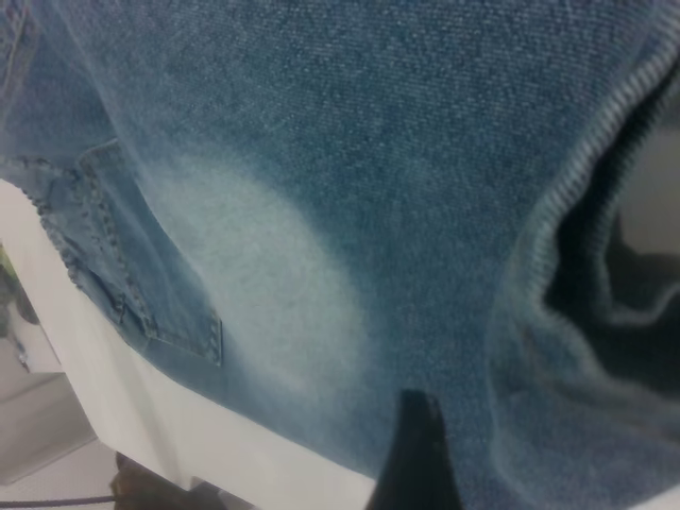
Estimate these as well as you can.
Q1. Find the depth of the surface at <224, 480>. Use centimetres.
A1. Depth: 41.4 centimetres.

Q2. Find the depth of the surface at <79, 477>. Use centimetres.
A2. Depth: 208.0 centimetres.

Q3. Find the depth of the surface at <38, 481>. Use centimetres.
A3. Depth: 204.7 centimetres.

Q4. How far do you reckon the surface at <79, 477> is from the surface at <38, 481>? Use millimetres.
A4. My estimate is 119 millimetres.

